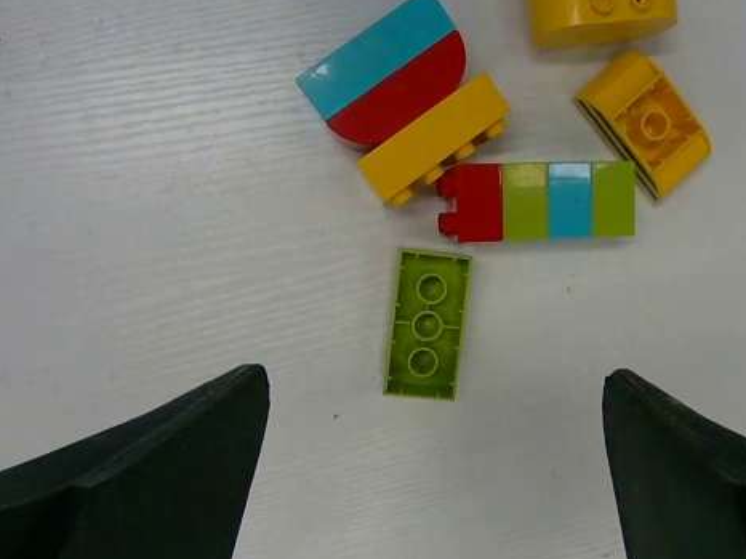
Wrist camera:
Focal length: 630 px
Robot, is the green brick at pixel (433, 282) under 300 millimeters from your finger tips? (yes/no)
yes
The lime-green brick at pixel (525, 180) is to the right of the end effector, true? (yes/no)
yes
pointing line of jaws within 40 millimeters of the yellow brick at pixel (447, 135)
(yes/no)
yes
How far forward of the tool tip is the lime-green brick at pixel (525, 180), along the tool axis, in millimeters? A rough figure will do. Just the number.
120
